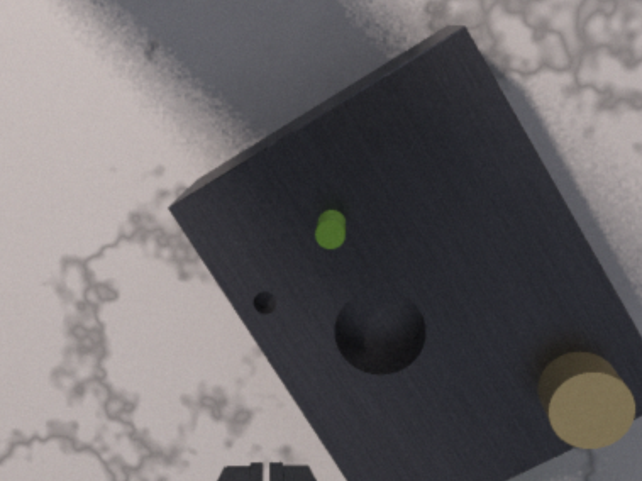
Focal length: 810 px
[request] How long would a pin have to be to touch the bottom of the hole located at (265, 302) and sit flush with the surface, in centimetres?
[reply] About 0.6 cm
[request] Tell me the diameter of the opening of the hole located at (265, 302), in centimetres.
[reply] About 0.7 cm
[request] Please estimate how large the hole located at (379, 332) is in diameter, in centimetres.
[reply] About 2.7 cm
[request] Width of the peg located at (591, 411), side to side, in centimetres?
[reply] About 2.3 cm
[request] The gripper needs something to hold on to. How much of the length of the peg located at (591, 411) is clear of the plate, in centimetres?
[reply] About 1.4 cm
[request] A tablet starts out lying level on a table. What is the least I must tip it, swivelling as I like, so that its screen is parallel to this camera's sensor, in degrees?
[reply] About 15 deg
